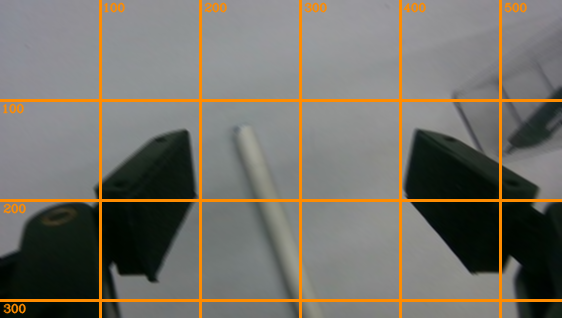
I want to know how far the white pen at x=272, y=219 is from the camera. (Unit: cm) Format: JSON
{"answer_cm": 17.1}
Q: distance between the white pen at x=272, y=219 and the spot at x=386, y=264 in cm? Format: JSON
{"answer_cm": 7.7}
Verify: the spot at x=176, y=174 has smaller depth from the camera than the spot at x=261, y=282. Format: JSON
{"answer": true}
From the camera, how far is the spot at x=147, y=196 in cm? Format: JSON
{"answer_cm": 7.5}
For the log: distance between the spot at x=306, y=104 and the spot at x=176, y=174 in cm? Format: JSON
{"answer_cm": 12.7}
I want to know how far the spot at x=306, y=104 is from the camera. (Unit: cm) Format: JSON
{"answer_cm": 20.0}
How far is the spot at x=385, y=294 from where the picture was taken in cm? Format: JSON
{"answer_cm": 17.4}
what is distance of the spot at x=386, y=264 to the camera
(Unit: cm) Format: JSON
{"answer_cm": 17.8}
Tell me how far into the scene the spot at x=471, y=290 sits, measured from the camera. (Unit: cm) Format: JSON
{"answer_cm": 18.0}
